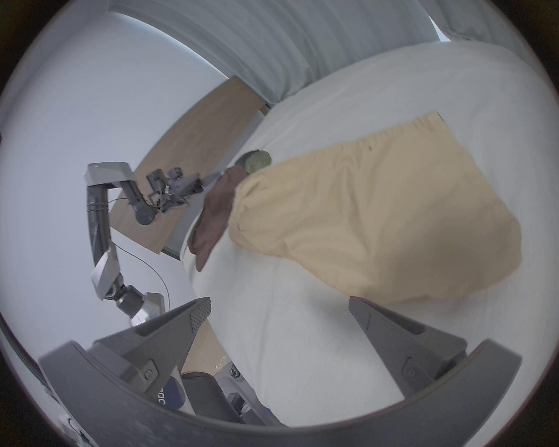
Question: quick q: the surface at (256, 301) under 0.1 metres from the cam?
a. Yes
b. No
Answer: b.

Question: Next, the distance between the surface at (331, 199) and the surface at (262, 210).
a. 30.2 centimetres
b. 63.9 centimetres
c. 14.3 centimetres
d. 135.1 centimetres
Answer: c.

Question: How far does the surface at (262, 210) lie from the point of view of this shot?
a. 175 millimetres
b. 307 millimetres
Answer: b.

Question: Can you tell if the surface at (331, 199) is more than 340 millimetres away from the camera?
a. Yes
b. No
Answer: b.

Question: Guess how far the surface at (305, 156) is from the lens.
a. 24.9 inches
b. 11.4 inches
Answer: b.

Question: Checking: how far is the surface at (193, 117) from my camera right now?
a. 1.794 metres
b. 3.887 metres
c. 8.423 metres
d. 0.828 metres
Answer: d.

